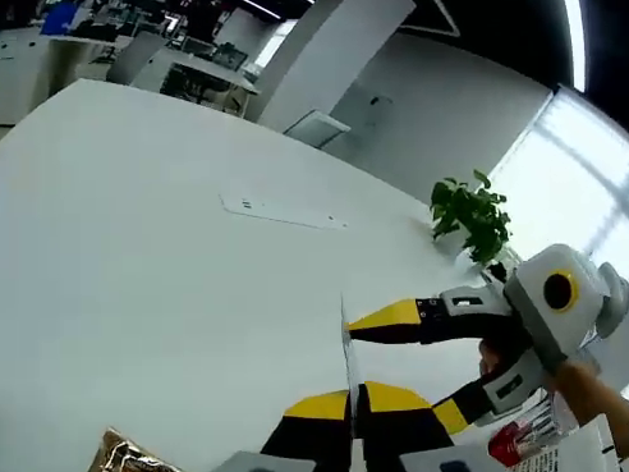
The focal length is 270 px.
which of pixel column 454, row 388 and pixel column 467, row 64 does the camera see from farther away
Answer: Pixel column 467, row 64
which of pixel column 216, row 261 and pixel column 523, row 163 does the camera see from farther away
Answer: Pixel column 523, row 163
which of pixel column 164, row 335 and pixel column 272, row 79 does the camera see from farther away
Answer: Pixel column 272, row 79
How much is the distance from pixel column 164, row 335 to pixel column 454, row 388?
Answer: Approximately 0.38 metres
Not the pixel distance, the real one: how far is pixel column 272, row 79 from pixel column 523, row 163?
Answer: Approximately 2.56 metres
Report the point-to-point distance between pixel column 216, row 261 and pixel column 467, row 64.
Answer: Approximately 3.33 metres
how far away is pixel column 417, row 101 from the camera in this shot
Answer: Approximately 2.65 metres
